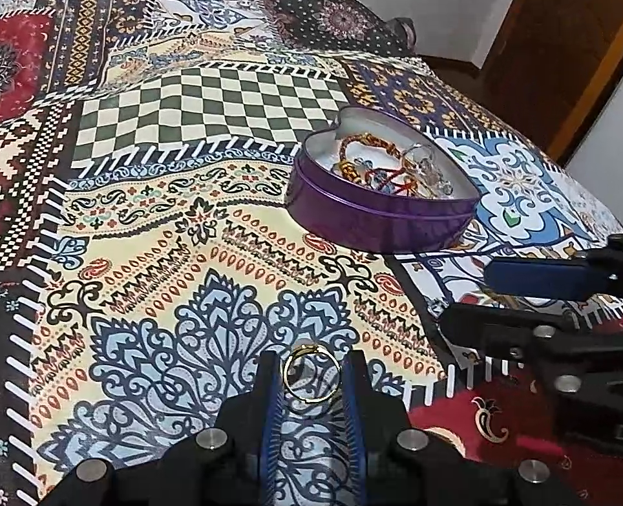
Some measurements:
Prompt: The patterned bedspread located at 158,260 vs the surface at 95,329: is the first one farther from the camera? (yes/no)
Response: yes

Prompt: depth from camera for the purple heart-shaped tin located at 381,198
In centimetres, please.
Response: ~17.5cm

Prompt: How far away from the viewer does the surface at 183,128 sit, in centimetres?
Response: ~23.2cm

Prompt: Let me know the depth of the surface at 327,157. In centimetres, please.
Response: ~19.0cm

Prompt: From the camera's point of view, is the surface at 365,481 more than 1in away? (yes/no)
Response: yes

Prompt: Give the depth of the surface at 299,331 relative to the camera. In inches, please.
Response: ~6.0in

